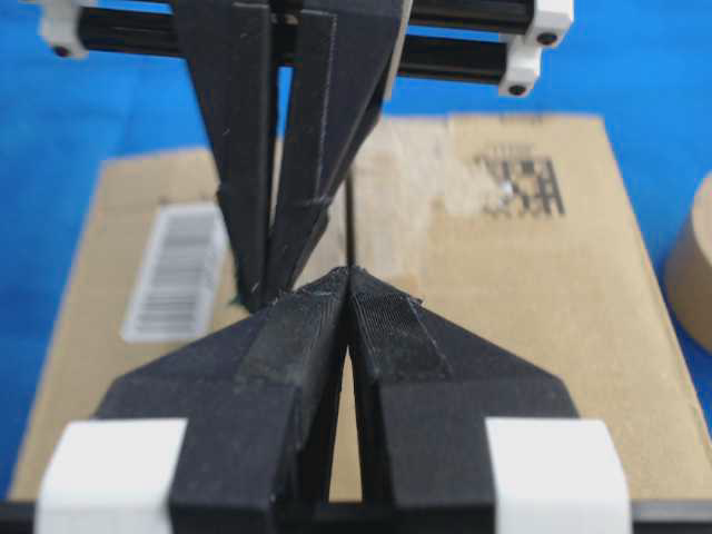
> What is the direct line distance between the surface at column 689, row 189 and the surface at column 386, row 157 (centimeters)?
Approximately 22.2 cm.
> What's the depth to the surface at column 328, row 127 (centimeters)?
The depth is 15.2 cm.
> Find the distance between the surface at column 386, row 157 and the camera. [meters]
About 0.272 m from the camera.
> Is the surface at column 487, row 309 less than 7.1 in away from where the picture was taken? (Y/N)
N
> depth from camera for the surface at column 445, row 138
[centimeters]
It's roughly 27.6 cm from the lens.
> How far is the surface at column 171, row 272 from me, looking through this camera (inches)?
10.1 in.
